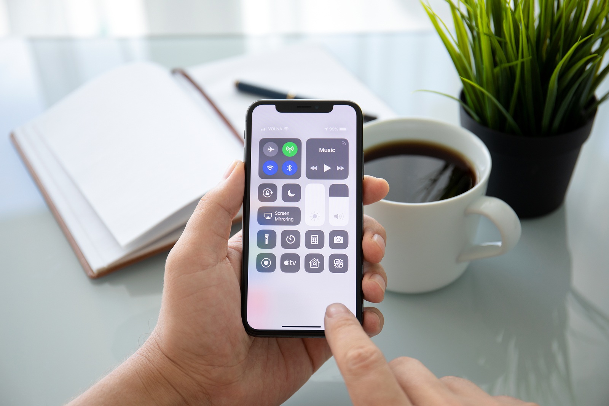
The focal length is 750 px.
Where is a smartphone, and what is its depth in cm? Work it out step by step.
Position in the image: (301, 215)
Edge pixels: (292, 335), (309, 100)
Size in the image = sqrt((309 - 292)^2 + (335 - 100)^2) = 236 px
True size: about 15.1 cm
Distance from the camera = focal length * true size / size in the image = 750 * 15.1 / 236 = 48.0 cm
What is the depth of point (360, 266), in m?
0.473
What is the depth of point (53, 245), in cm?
56.7
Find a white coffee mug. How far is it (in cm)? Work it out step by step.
Position in the image: (439, 222)
Edge pixels: (432, 120), (443, 286)
Size in the image = sqrt((443 - 432)^2 + (286 - 120)^2) = 166 px
True size: about 10.9 cm
Distance from the camera = focal length * true size / size in the image = 750 * 10.9 / 166 = 49.2 cm
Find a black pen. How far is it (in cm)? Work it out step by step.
Position in the image: (279, 95)
Edge pixels: (234, 84), (376, 118)
Size in the image = sqrt((376 - 234)^2 + (118 - 84)^2) = 146 px
True size: about 13.2 cm
Distance from the camera = focal length * true size / size in the image = 750 * 13.2 / 146 = 67.8 cm
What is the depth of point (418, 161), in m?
0.532
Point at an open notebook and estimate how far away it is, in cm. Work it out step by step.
Position in the image: (157, 146)
Edge pixels: (47, 201), (330, 58)
Size in the image = sqrt((330 - 47)^2 + (201 - 58)^2) = 317 px
True size: about 25.5 cm
Distance from the camera = focal length * true size / size in the image = 750 * 25.5 / 317 = 60.3 cm
